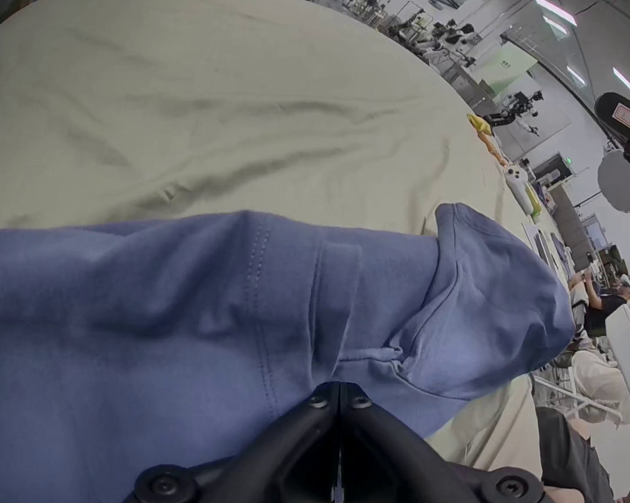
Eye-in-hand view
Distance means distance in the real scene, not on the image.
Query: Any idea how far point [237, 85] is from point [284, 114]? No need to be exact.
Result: 47mm.
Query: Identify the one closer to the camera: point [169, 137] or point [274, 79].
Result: Point [169, 137].
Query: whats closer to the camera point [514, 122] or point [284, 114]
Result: Point [284, 114].
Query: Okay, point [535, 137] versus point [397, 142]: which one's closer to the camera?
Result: Point [397, 142].
